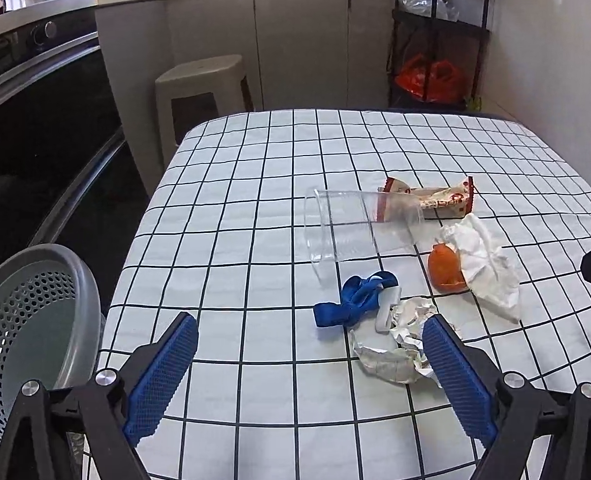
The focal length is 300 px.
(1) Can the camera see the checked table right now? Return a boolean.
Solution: true
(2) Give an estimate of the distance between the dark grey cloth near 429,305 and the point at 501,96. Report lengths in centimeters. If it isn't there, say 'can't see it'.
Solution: can't see it
